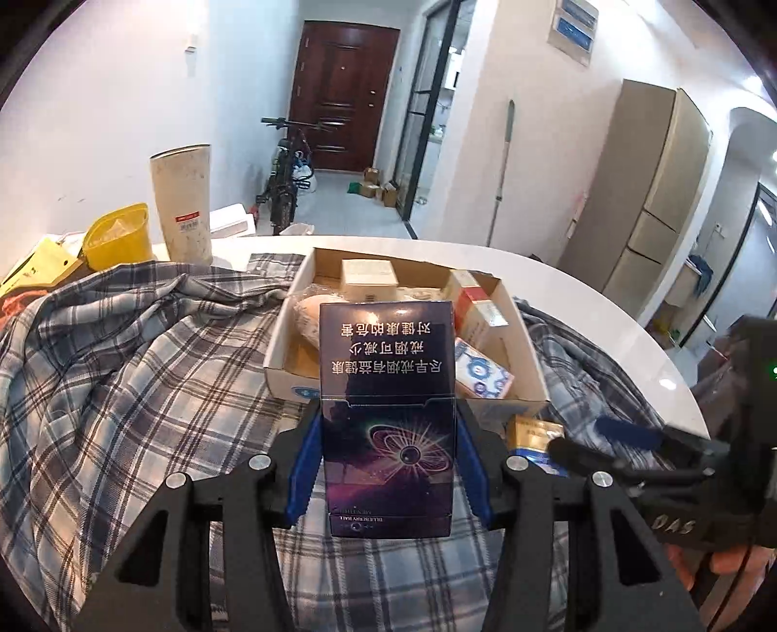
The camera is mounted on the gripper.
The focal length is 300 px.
Input: If this photo were flipped horizontally, left to right, would the cream tube be on the left or right side of the yellow pack?
Output: Right.
Input: From the camera's view, would pushing the yellow pack on its left side make it slide toward the cream tube?
Output: No.
